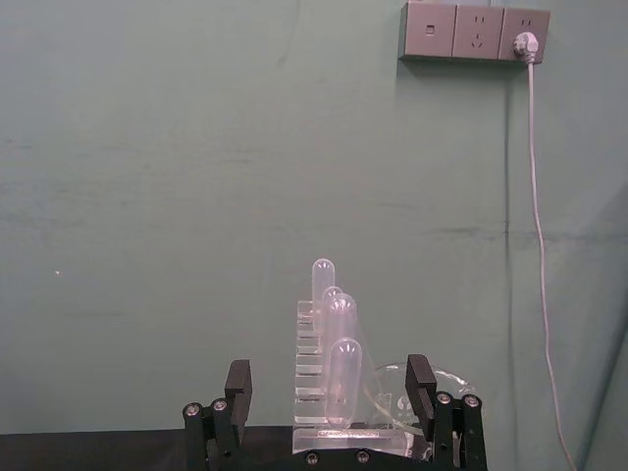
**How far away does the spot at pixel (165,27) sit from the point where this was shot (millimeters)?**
648 millimetres

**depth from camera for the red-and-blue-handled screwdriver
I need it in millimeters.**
No red-and-blue-handled screwdriver in view, so I can't say.

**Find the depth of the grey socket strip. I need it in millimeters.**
662 millimetres

